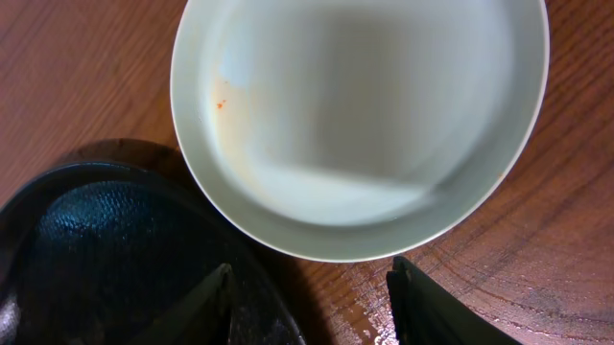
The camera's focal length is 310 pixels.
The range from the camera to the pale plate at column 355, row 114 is 17 centimeters.
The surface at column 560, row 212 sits 14 centimeters from the camera.
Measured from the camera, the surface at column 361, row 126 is 17 centimeters away.
